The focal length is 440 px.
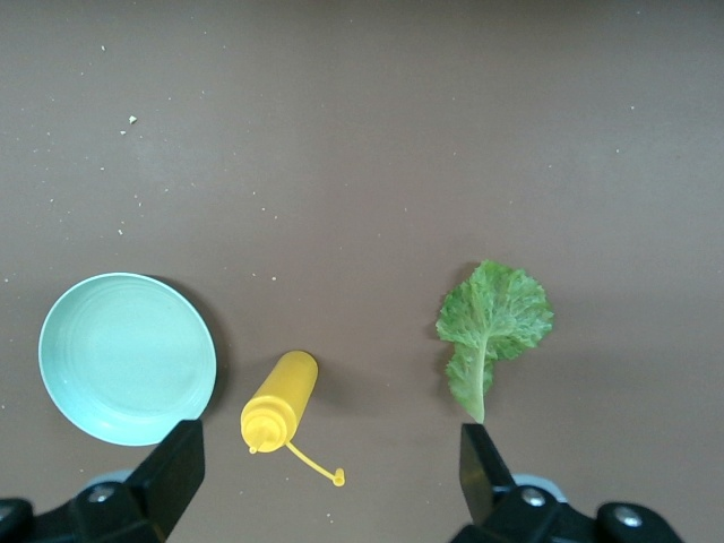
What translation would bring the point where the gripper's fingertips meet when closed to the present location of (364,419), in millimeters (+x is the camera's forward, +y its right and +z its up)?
(346, 11, -110)

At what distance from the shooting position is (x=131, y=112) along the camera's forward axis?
0.467m

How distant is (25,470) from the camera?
528 millimetres

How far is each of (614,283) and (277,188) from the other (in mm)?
386

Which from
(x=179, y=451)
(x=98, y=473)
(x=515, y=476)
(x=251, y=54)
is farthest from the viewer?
(x=98, y=473)

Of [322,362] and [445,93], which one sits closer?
[445,93]

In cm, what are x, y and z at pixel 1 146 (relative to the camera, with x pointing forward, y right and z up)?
(47.5, -39.8, 13.9)

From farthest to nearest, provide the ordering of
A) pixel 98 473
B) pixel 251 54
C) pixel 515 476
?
pixel 98 473 → pixel 515 476 → pixel 251 54

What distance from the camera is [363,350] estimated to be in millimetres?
499

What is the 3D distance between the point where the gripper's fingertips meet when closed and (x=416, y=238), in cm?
33.8

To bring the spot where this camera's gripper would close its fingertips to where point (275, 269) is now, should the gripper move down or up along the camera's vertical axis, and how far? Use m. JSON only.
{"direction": "up", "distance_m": 0.064}

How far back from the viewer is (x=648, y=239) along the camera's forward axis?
0.474m

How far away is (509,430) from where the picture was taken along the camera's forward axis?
509 mm

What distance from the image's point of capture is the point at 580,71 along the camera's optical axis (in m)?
0.452

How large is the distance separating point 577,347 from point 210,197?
0.443 metres

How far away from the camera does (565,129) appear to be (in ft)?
1.510

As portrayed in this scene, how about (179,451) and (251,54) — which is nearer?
(179,451)

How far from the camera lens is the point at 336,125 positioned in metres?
0.465

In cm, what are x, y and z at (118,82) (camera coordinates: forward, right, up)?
(46.3, -26.4, 20.5)

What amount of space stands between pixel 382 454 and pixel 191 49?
497 mm

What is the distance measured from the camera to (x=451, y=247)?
0.481 m

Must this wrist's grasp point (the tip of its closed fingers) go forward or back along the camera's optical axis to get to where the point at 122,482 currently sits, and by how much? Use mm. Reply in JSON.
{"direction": "back", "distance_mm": 50}

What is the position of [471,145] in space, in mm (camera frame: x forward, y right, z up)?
(465, 113, 137)

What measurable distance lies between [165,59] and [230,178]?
140 mm

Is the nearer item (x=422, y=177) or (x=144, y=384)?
(x=422, y=177)

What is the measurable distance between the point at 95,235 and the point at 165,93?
0.176 meters

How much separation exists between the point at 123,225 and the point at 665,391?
2.107ft
